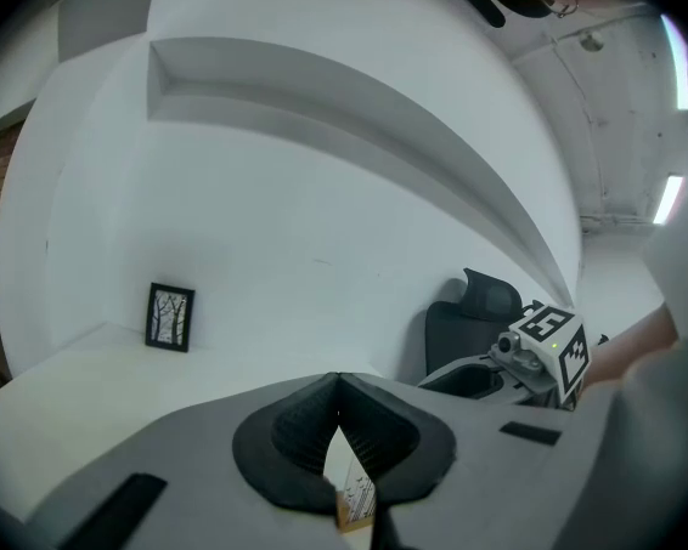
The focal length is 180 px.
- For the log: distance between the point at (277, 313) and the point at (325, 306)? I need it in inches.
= 5.1
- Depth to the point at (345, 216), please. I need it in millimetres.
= 493
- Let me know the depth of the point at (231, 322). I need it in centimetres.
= 40.7
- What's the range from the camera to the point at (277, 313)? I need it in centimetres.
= 44.9
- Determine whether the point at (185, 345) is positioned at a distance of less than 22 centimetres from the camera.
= no
